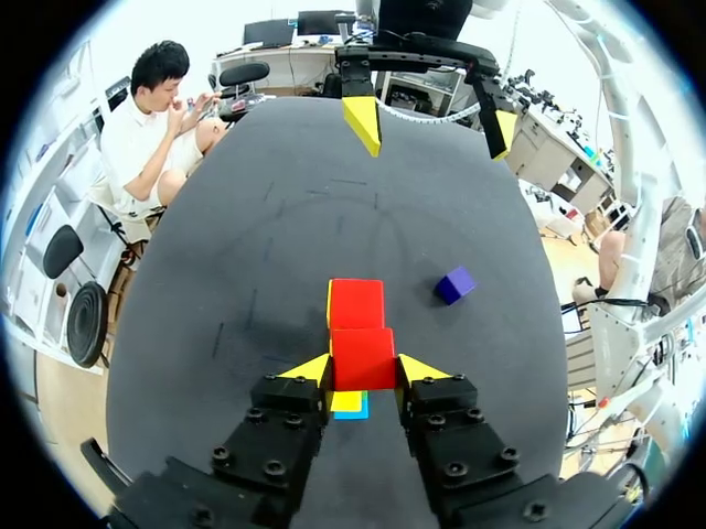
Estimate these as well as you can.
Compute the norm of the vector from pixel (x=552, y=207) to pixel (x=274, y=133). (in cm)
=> The distance from pixel (x=552, y=207) to pixel (x=274, y=133) is 208.2cm.
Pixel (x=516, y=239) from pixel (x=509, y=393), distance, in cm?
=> The segment joining pixel (x=516, y=239) and pixel (x=509, y=393) has a length of 26.3cm.
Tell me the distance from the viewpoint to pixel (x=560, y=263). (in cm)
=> The z-distance from the camera to pixel (x=560, y=263) is 145.9cm.
